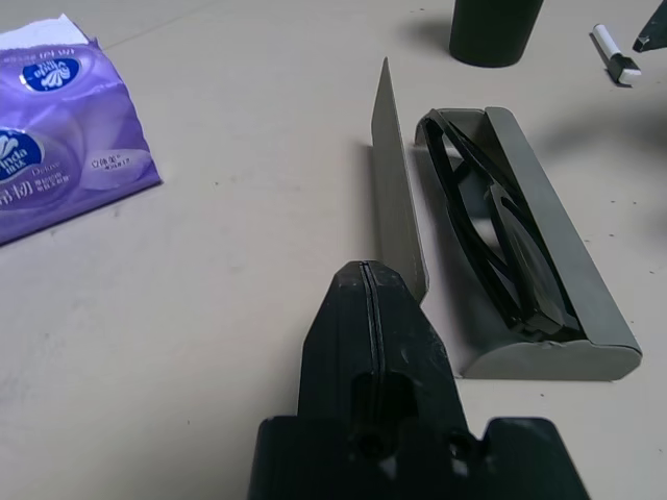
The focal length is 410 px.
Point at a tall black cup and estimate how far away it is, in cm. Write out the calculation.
Location: (492, 30)
Opposite edges: (451, 33), (529, 33)
Apparent size = 529 - 451 = 78 px
Real size ≈ 5.9 cm
Depth = focal length × real size / apparent size = 410 × 5.9 / 78 = 31.0 cm
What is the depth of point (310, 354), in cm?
8.3
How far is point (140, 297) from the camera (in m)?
0.176
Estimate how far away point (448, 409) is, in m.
0.072
